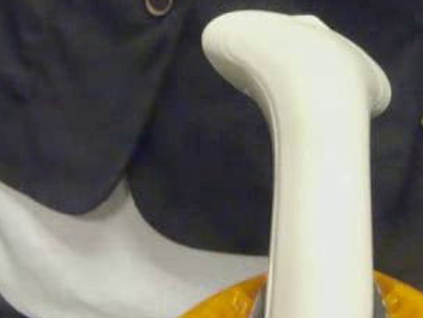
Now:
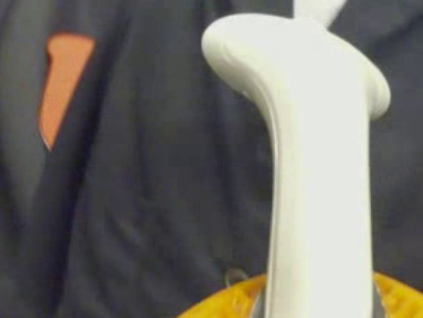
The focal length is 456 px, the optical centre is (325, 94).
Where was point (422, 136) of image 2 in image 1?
out of view
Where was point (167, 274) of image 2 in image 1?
[86, 7]
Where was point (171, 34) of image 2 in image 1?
out of view
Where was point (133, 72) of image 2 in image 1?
out of view
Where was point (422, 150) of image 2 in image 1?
out of view
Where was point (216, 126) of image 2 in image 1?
out of view
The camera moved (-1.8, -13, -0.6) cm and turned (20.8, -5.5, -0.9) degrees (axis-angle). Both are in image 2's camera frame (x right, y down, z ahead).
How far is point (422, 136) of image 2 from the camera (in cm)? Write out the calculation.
Match in image 1: out of view, so can't triangulate
Estimated depth ≈ 36.1 cm
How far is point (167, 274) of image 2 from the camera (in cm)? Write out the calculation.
Match in image 1: (86, 7)
Lens distortion: too large to triangulate
Estimated depth ≈ 32.5 cm
